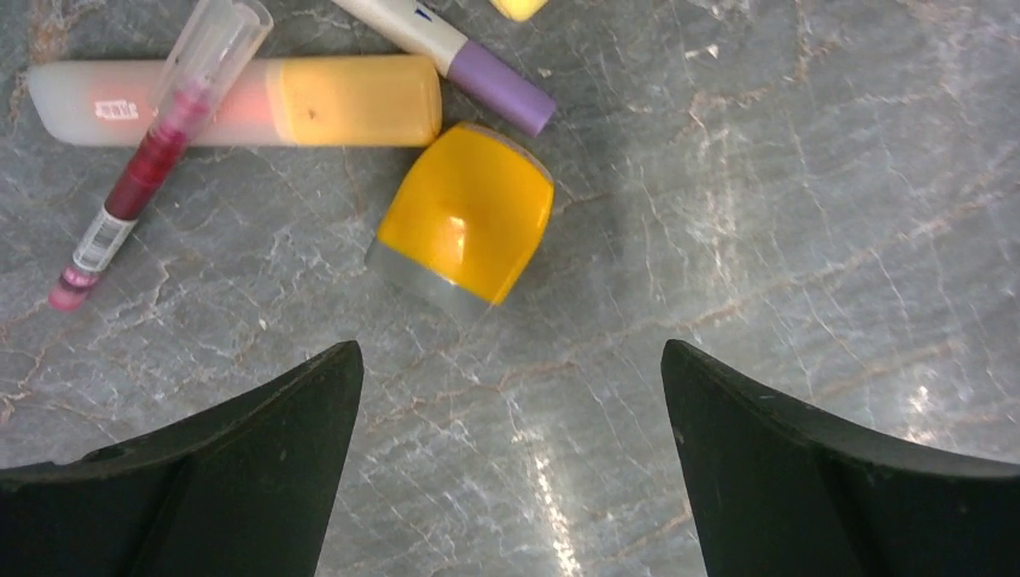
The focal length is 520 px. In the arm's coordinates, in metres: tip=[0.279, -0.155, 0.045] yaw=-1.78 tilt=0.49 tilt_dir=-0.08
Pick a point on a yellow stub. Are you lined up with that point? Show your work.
Yellow stub: at (463, 230)
Where the gripper would land: (519, 303)
Offset right in the image ≈ -0.014 m
Offset up in the image ≈ 0.033 m
Image right, in the arm's axes = (cos(yaw), sin(yaw)) = (cos(-1.78), sin(-1.78)) = (-0.208, -0.978)
Image up, in the arm's axes = (-sin(yaw), cos(yaw)) = (0.978, -0.208)
Move = offset right * image right + offset up * image up = -0.014 * (-0.208, -0.978) + 0.033 * (0.978, -0.208) = (0.035, 0.007) m
New position = tip + move = (0.279, -0.155) + (0.035, 0.007) = (0.314, -0.148) m
Distance to move = sqrt(0.035^2 + 0.007^2) = 0.036 m
Lined up (within 0.02 m)? 0.036 >= 0.02, so no
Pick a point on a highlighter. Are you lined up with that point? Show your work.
Highlighter: at (241, 101)
Where the gripper would land: (519, 303)
Offset right in the image ≈ -0.074 m
Offset up in the image ≈ 0.068 m
Image right, in the arm's axes = (cos(yaw), sin(yaw)) = (cos(-1.78), sin(-1.78)) = (-0.208, -0.978)
Image up, in the arm's axes = (-sin(yaw), cos(yaw)) = (0.978, -0.208)
Move = offset right * image right + offset up * image up = -0.074 * (-0.208, -0.978) + 0.068 * (0.978, -0.208) = (0.082, 0.058) m
New position = tip + move = (0.279, -0.155) + (0.082, 0.058) = (0.361, -0.097) m
Distance to move = sqrt(0.082^2 + 0.058^2) = 0.100 m
Lined up (within 0.02 m)? 0.100 >= 0.02, so no
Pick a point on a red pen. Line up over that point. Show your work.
Red pen: at (149, 168)
Where the gripper would land: (519, 303)
Offset right in the image ≈ -0.103 m
Offset up in the image ≈ 0.051 m
Image right, in the arm's axes = (cos(yaw), sin(yaw)) = (cos(-1.78), sin(-1.78)) = (-0.208, -0.978)
Image up, in the arm's axes = (-sin(yaw), cos(yaw)) = (0.978, -0.208)
Move = offset right * image right + offset up * image up = -0.103 * (-0.208, -0.978) + 0.051 * (0.978, -0.208) = (0.071, 0.090) m
New position = tip + move = (0.279, -0.155) + (0.071, 0.090) = (0.350, -0.065) m
Distance to move = sqrt(0.071^2 + 0.090^2) = 0.115 m
Lined up before moving (within 0.02 m)? 0.115 >= 0.02, so no
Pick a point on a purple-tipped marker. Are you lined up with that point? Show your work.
Purple-tipped marker: at (481, 66)
Where the gripper would land: (519, 303)
Offset right in the image ≈ -0.008 m
Offset up in the image ≈ 0.076 m
Image right, in the arm's axes = (cos(yaw), sin(yaw)) = (cos(-1.78), sin(-1.78)) = (-0.208, -0.978)
Image up, in the arm's axes = (-sin(yaw), cos(yaw)) = (0.978, -0.208)
Move = offset right * image right + offset up * image up = -0.008 * (-0.208, -0.978) + 0.076 * (0.978, -0.208) = (0.076, -0.008) m
New position = tip + move = (0.279, -0.155) + (0.076, -0.008) = (0.355, -0.163) m
Distance to move = sqrt(0.076^2 + (-0.008)^2) = 0.076 m
Lined up (within 0.02 m)? 0.076 >= 0.02, so no
